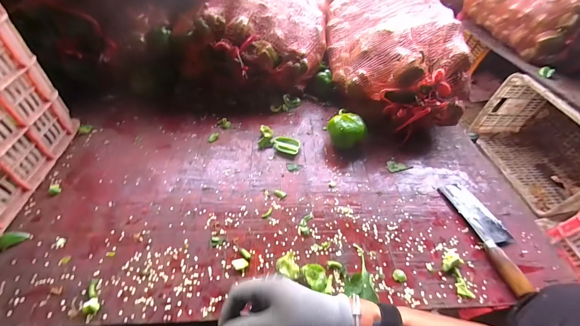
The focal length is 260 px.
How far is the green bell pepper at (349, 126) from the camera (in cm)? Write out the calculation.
Endpoints: (332, 144), (361, 118)
Real span: about 10.1 cm
Span in pixels = sqrt((361 - 332)^2 + (144 - 118)^2) = 39 px
Depth = focal length * real span / span in pixels = 260 * 10.1 / 39 = 67.3 cm
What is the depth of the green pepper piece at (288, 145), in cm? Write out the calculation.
Endpoints: (272, 140), (300, 149)
Real span: about 7.4 cm
Span in pixels = sqrt((300 - 272)^2 + (149 - 140)^2) = 29 px
Depth = focal length * real span / span in pixels = 260 * 7.4 / 29 = 66.3 cm
